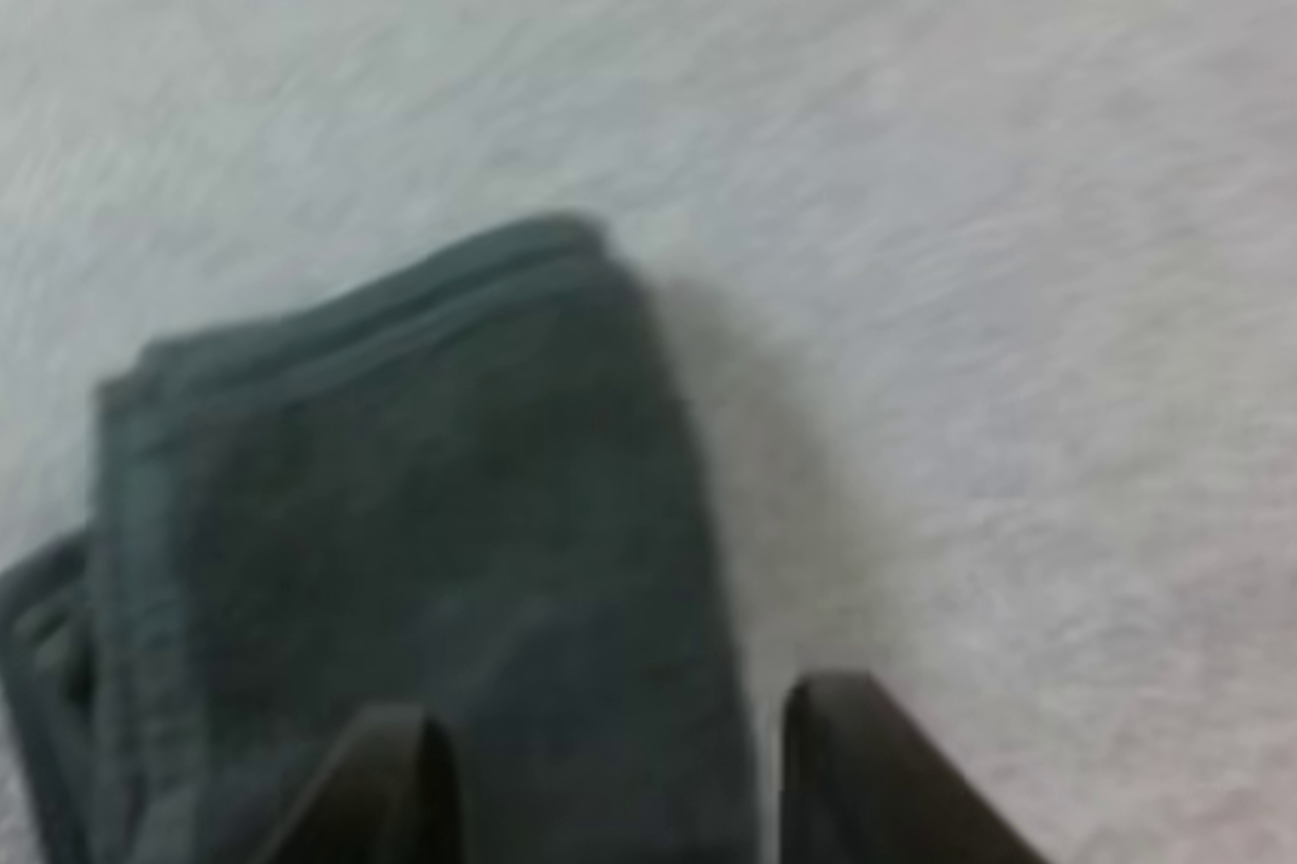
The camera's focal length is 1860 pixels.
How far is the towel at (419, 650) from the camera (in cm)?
42.5
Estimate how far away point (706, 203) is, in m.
0.423
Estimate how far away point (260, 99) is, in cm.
45.6
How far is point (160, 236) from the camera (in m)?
0.453
